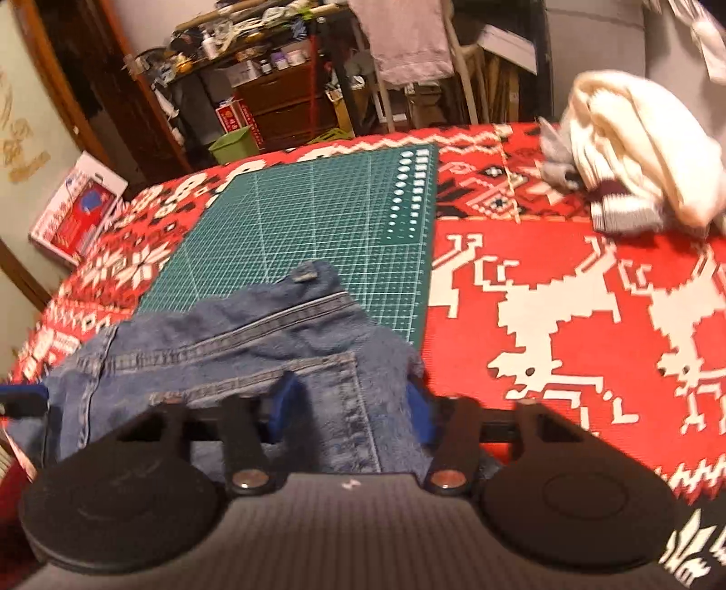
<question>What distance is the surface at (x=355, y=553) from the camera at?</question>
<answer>3.9 cm</answer>
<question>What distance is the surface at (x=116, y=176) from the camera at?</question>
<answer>141.0 cm</answer>
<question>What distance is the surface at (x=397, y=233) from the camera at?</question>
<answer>27.7 cm</answer>
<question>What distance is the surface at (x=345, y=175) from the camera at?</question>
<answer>37.3 cm</answer>
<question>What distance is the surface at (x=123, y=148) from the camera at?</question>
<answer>233.7 cm</answer>
